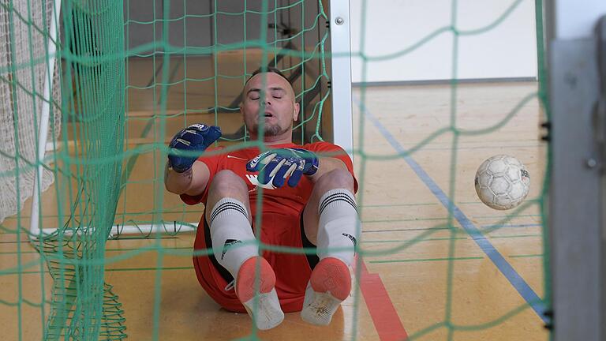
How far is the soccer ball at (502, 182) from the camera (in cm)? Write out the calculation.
Edges: (474, 182), (530, 182)
True size ≈ 20.4 cm
Size in pixels = 530 - 474 = 56 px
Focal length ≈ 1710 px
Distance = focal length · true size / size in pixels = 1710 · 20.4 / 56 = 622.9 cm
